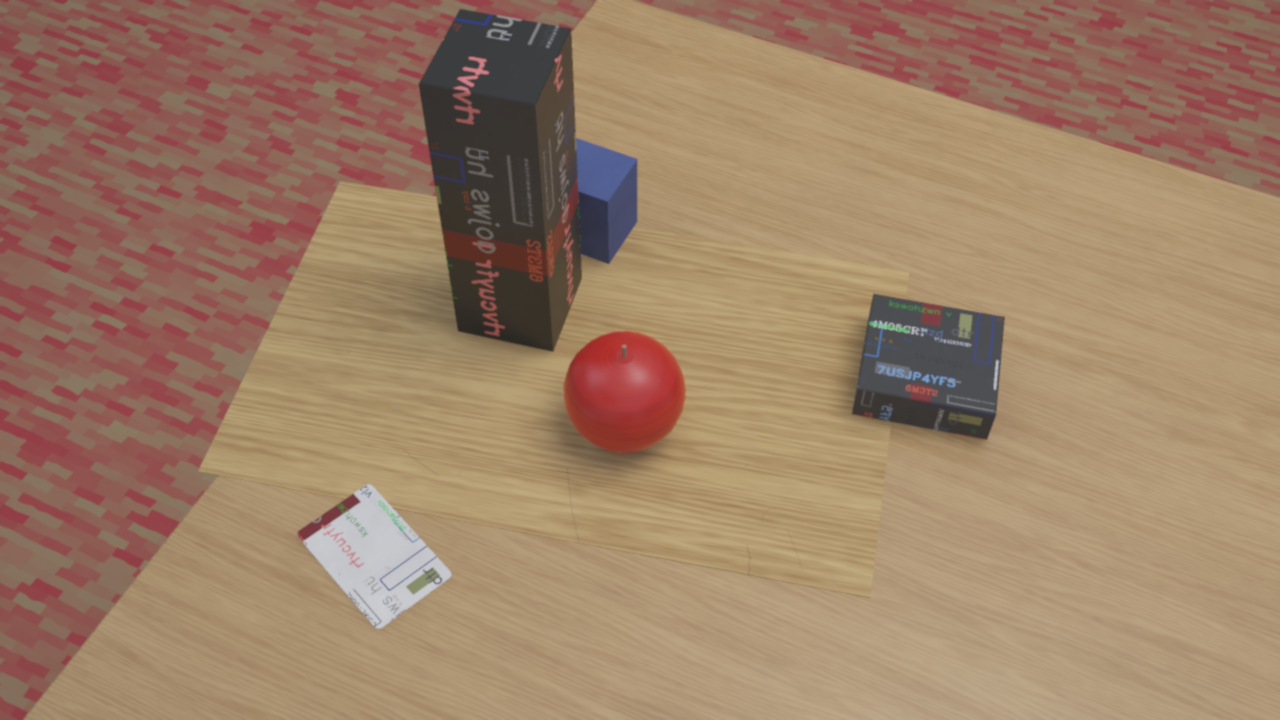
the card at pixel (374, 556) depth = 81 cm
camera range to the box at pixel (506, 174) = 78 cm
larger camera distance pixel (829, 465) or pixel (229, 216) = Pixel (229, 216)
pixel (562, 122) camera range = 80 cm
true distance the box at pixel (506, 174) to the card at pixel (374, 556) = 24 cm
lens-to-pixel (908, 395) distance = 85 cm
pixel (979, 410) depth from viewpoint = 84 cm
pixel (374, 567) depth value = 80 cm
